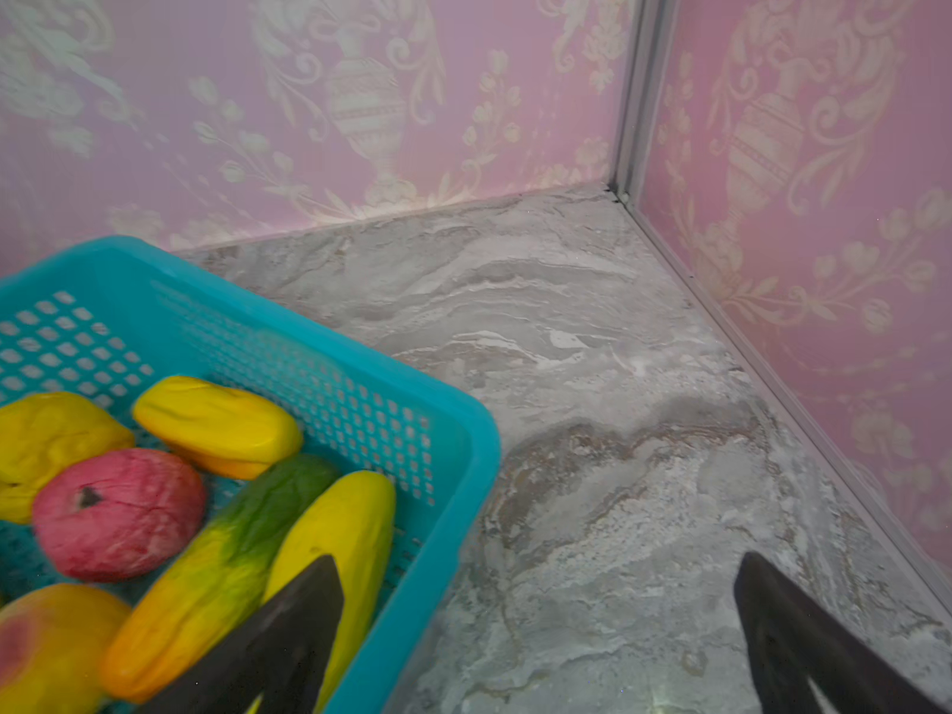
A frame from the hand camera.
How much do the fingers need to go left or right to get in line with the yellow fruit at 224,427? Estimate: 0.210 meters to the left.
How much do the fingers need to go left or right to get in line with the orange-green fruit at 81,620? Estimate: 0.223 meters to the left.
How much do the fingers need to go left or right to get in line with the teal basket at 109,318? Estimate: 0.334 meters to the left.
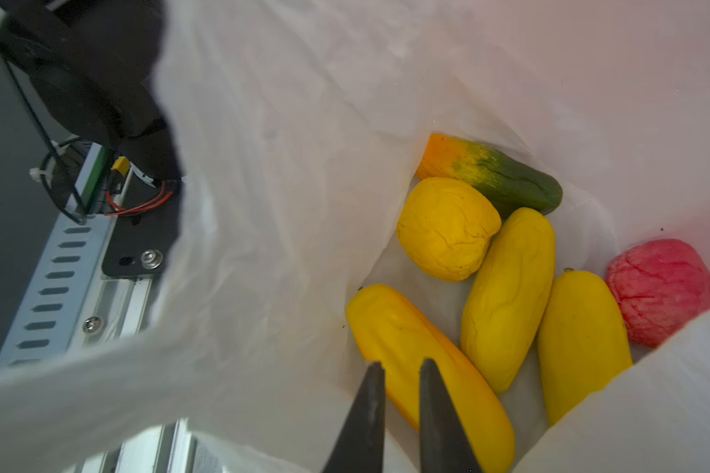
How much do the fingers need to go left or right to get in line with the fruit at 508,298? Estimate: 0.070 meters to the right.
